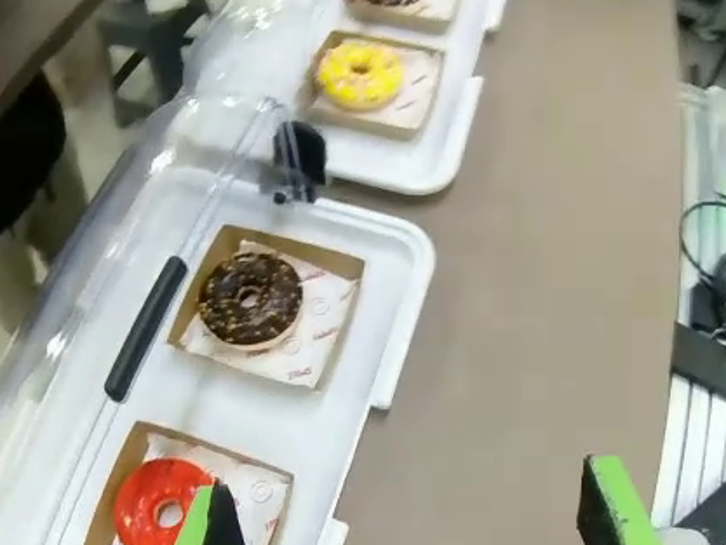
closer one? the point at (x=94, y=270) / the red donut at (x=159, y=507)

That's the red donut at (x=159, y=507).

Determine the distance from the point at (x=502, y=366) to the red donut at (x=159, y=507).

About 0.338 m apart.

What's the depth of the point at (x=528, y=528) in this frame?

Estimated at 0.508 m.

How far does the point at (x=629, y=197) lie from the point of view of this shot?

It's roughly 0.713 m from the lens.

